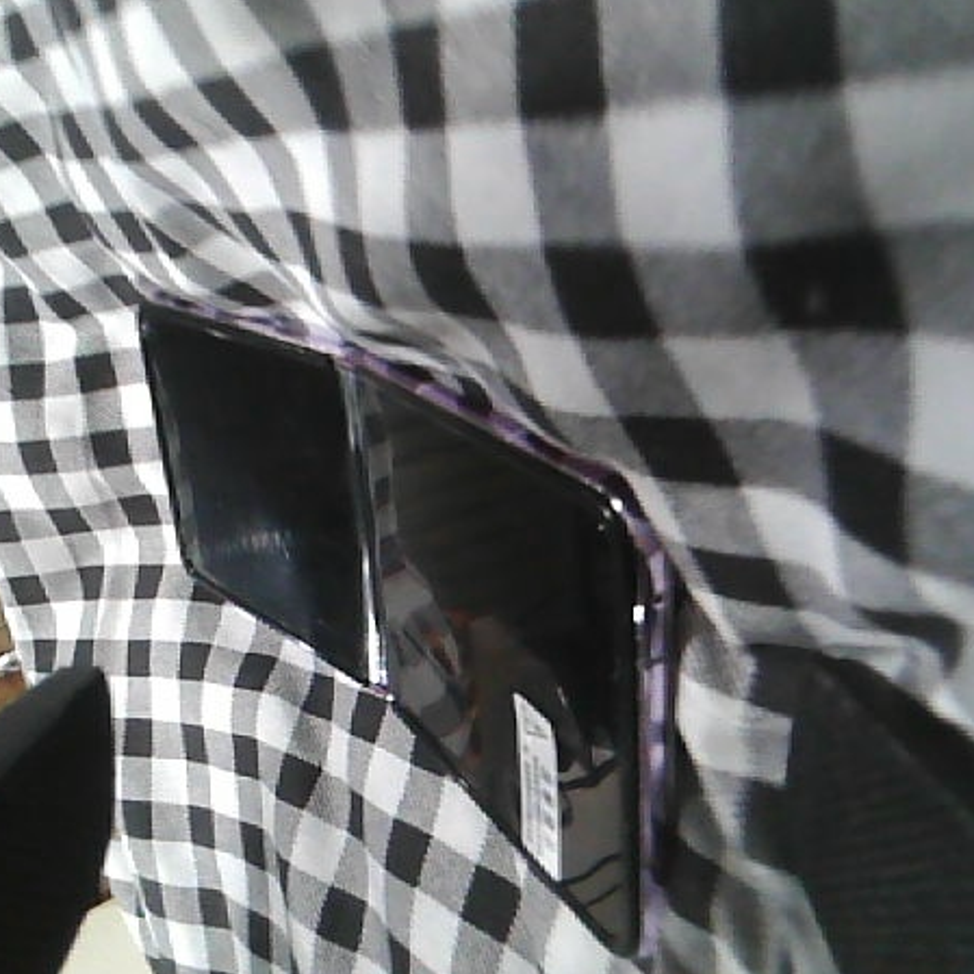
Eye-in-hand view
<question>Looking at this image, is the white label to the left of the gripper? (Y/N)</question>
<answer>N.</answer>
<question>Along the gripper's pointing axis, does a displacement of 1.9 centimetres bring the fingertips beyond the plane level with the white label? (Y/N)</question>
<answer>N.</answer>
<question>gripper needs to close in on the white label — up or down in the frame?</question>
<answer>Down.</answer>
<question>As the camera sees it, how much left or right, up or down, and forward or back does the phone at (473, 569) need to travel to get to the white label at (536, 749)?</question>
<answer>1.0 centimetres to the right, 2.7 centimetres down, 0.9 centimetres back.</answer>
